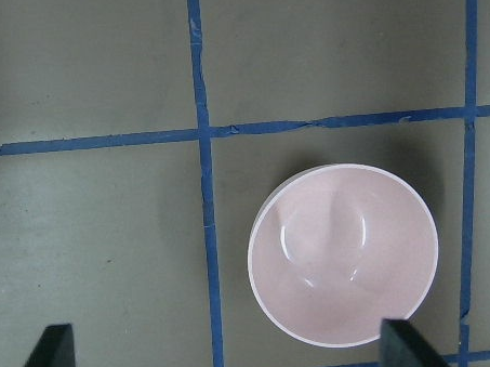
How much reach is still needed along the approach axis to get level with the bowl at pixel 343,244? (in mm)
~289 millimeters
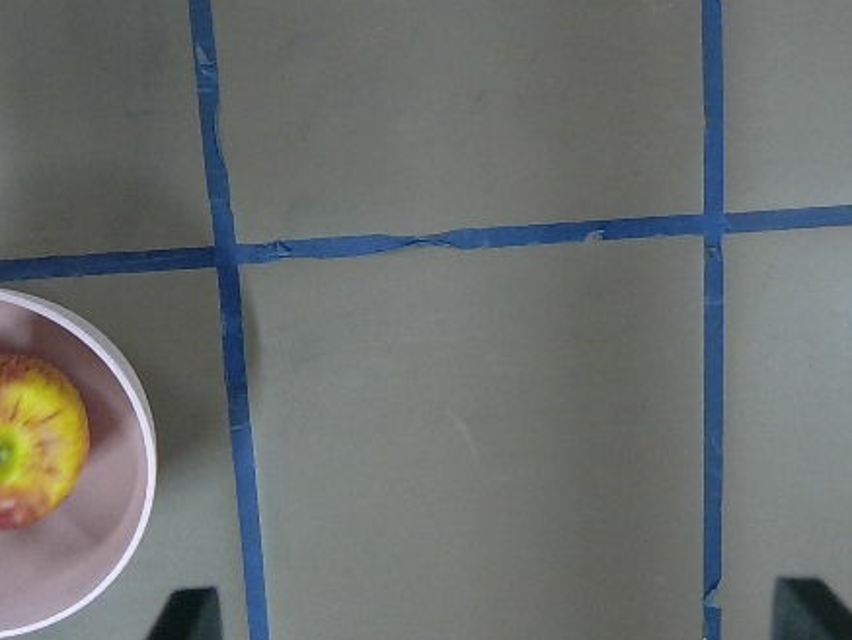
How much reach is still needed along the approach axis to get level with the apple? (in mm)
~218 millimeters
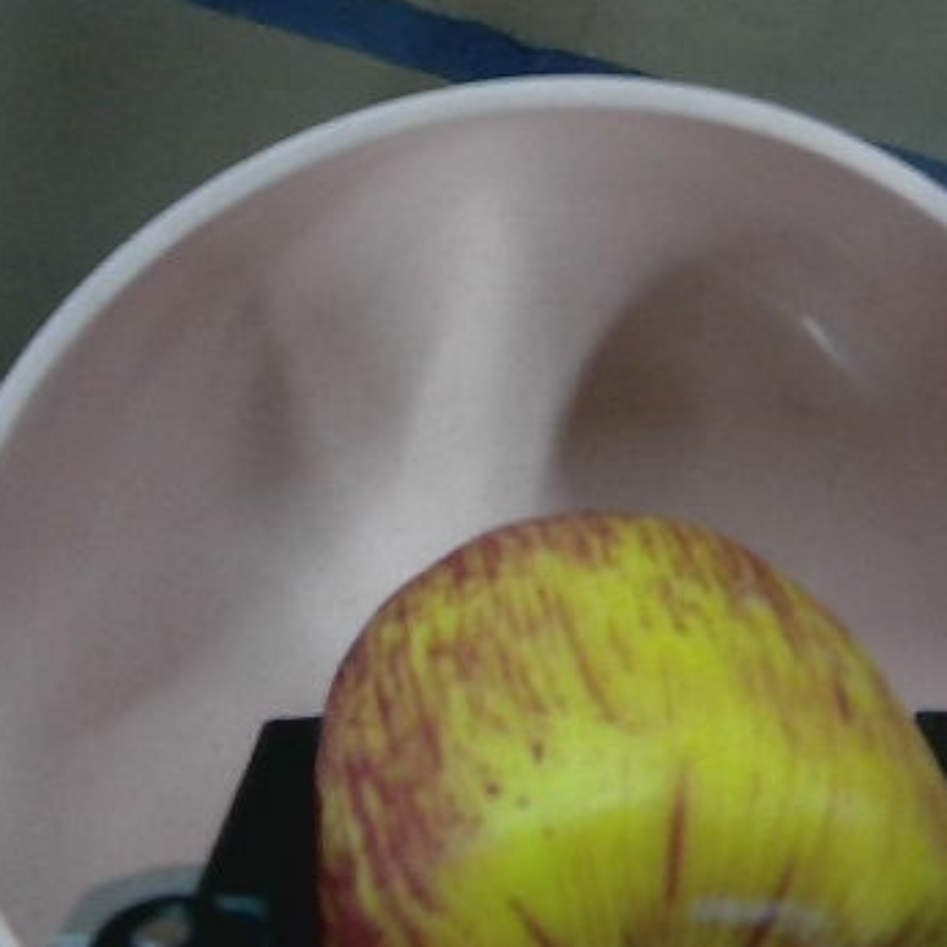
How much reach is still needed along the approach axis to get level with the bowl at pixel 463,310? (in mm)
~41 millimeters
